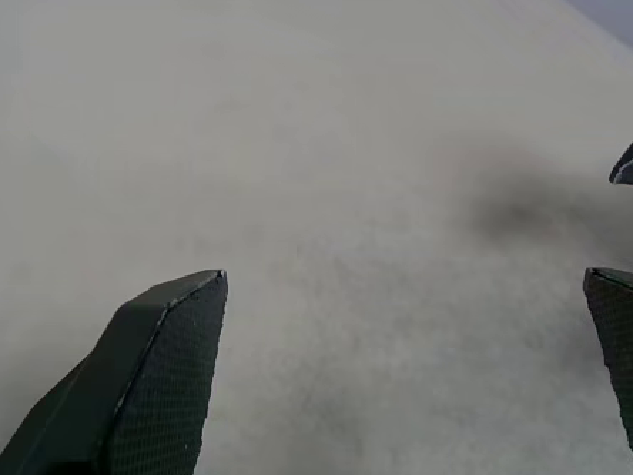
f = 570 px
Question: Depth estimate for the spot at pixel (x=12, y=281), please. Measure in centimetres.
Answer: approx. 20.0cm

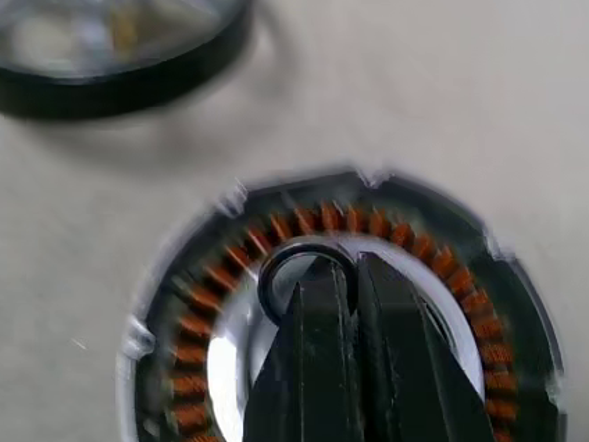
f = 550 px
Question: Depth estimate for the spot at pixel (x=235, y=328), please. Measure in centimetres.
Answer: approx. 10.8cm

